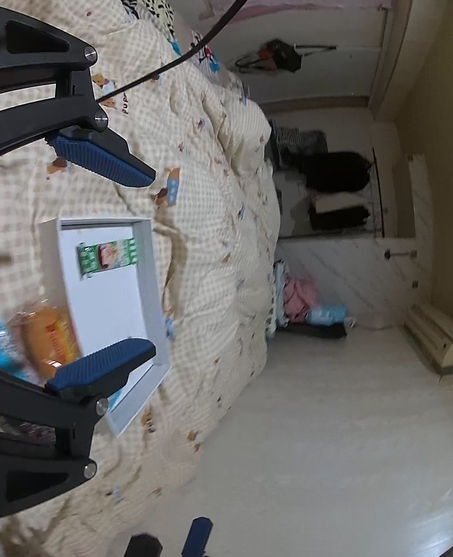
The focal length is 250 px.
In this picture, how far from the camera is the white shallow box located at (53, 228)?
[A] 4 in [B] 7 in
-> B
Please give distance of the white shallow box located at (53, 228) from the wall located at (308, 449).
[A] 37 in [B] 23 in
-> A
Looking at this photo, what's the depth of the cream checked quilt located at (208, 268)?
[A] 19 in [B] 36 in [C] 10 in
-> A
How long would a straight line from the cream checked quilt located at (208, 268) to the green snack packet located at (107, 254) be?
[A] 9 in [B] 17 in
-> A
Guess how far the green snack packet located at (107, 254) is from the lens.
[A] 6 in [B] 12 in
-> B
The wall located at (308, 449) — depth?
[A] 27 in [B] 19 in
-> A
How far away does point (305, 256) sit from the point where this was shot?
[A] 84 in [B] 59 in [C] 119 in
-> A
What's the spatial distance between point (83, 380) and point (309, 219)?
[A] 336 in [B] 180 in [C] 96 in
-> C
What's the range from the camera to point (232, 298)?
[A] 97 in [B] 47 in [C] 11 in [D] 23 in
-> D
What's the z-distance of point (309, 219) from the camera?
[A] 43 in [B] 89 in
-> B
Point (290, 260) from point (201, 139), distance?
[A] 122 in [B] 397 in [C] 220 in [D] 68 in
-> D
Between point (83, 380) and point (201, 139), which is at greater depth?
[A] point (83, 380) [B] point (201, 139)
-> B
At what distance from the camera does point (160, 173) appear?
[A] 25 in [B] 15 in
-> B
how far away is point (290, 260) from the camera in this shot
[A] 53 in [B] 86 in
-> B
